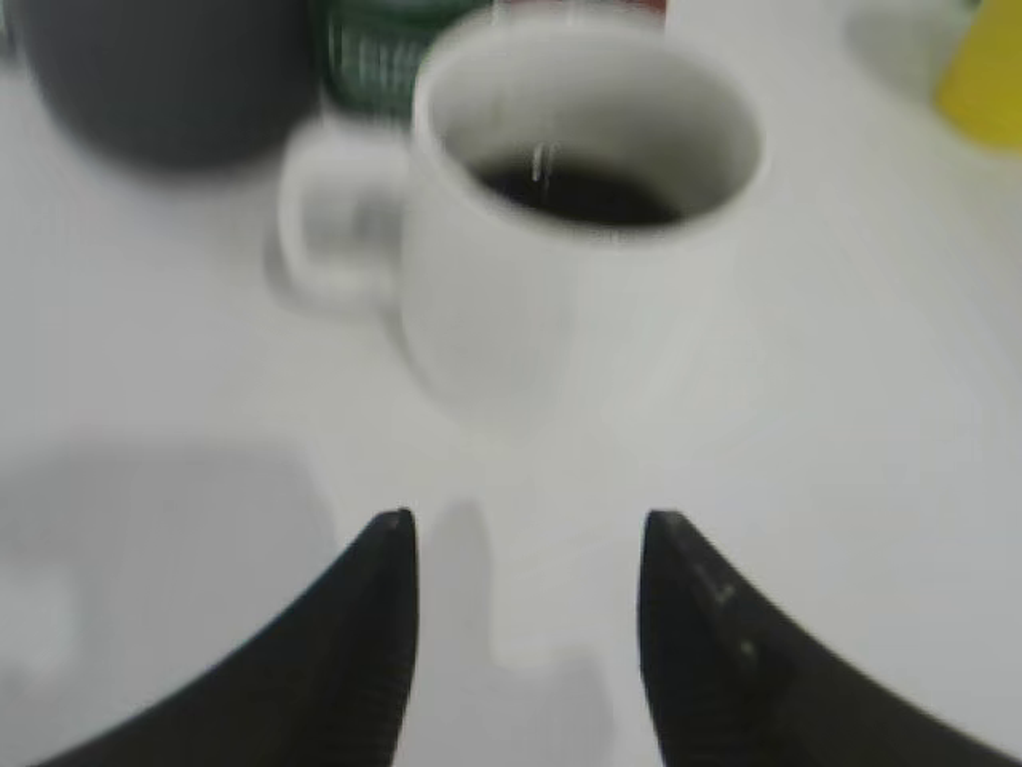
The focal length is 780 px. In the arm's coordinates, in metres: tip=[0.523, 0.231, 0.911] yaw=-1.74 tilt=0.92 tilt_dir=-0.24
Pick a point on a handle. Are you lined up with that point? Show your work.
Handle: at (345, 171)
Spot straight below the gripper: (489, 665)
Error right in the picture ~ -0.041 m
Error up in the picture ~ 0.097 m
Picture right, in the arm's axes = (cos(yaw), sin(yaw)) = (cos(-1.74), sin(-1.74)) = (-0.168, -0.986)
Picture up, in the arm's axes = (-sin(yaw), cos(yaw)) = (0.986, -0.168)
Move = error right * picture right + error up * picture up = -0.041 * (-0.168, -0.986) + 0.097 * (0.986, -0.168) = (0.103, 0.024) m
Goal = tip + move = (0.523, 0.231) + (0.103, 0.024) = (0.626, 0.255) m
Length of the move = sqrt(0.103**2 + 0.024**2) = 0.106 m
Lined up (within 0.02 m)? 0.106 >= 0.02, so no
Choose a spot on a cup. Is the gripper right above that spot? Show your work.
Cup: at (540, 318)
Spot straight below the gripper: (489, 665)
Error right in the picture ~ 0.006 m
Error up in the picture ~ 0.066 m
Picture right, in the arm's axes = (cos(yaw), sin(yaw)) = (cos(-1.74), sin(-1.74)) = (-0.168, -0.986)
Picture up, in the arm's axes = (-sin(yaw), cos(yaw)) = (0.986, -0.168)
Move = error right * picture right + error up * picture up = 0.006 * (-0.168, -0.986) + 0.066 * (0.986, -0.168) = (0.064, -0.017) m
Goal = tip + move = (0.523, 0.231) + (0.064, -0.017) = (0.587, 0.214) m
Length of the move = sqrt(0.064**2 + (-0.017)**2) = 0.066 m
Lined up (within 0.02 m)? 0.066 >= 0.02, so no
